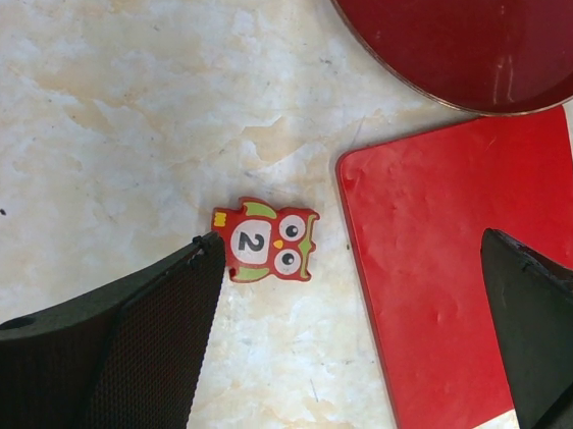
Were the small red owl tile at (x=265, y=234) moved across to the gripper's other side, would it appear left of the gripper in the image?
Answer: no
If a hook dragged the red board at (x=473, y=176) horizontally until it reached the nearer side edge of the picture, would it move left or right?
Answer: right
